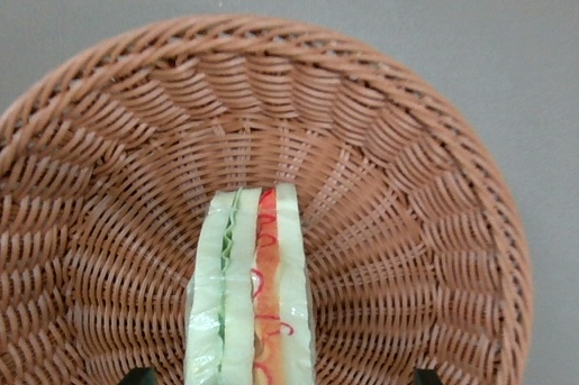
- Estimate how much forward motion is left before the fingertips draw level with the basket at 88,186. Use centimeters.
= 9.3
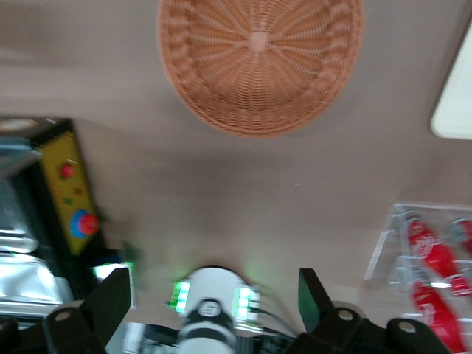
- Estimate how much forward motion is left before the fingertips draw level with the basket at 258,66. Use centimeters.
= 34.2
